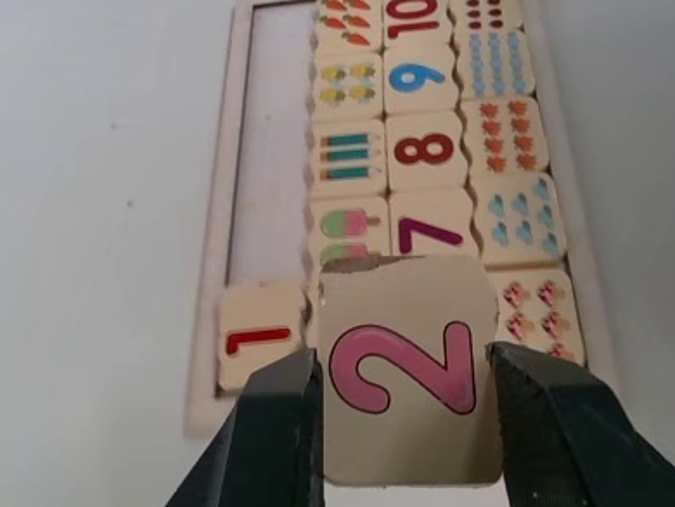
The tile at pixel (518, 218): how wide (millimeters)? About 28mm.
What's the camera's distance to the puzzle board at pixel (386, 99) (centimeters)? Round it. About 26cm.
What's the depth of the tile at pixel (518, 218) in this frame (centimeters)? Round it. About 22cm.
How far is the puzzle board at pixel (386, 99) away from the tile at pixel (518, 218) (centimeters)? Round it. About 7cm.
